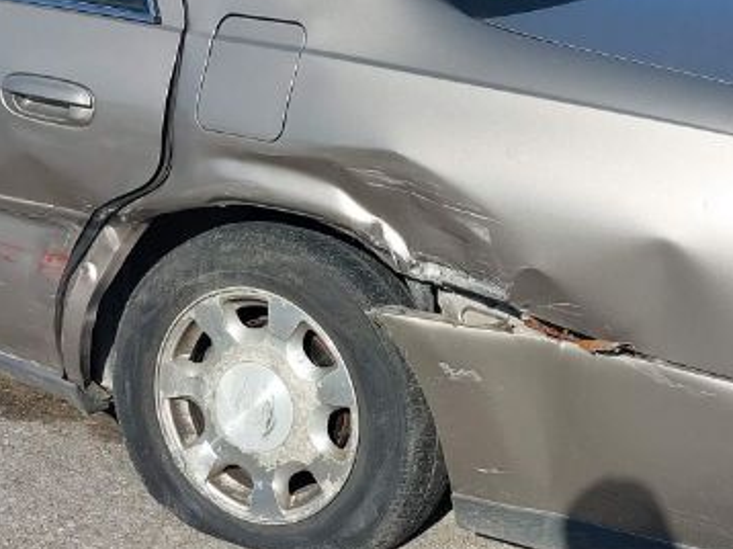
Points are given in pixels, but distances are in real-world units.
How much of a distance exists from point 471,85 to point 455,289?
0.38 meters

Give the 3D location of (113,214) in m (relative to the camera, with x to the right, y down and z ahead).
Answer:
(-0.53, -0.13, 3.13)

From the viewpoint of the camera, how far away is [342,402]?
2999 millimetres

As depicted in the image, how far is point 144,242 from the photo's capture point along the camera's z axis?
10.4 ft

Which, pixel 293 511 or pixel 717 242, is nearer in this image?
pixel 717 242

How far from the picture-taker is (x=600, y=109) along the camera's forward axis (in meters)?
2.53

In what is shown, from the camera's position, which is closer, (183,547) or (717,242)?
(717,242)

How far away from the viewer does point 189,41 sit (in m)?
2.98

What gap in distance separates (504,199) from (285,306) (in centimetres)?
60

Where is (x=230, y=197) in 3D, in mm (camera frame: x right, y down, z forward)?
(-269, -151, 2947)

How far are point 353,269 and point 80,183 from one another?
649 millimetres

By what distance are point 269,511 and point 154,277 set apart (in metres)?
0.55

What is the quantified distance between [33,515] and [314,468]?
0.74m

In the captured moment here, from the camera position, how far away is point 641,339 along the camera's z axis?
99.8 inches

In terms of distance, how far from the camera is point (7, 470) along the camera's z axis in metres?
3.61

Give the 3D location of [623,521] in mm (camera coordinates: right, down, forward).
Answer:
(475, 456, 2706)

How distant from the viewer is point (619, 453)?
2637mm

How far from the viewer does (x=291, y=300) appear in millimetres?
2946

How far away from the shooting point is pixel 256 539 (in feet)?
10.4

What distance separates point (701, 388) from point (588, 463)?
0.29m
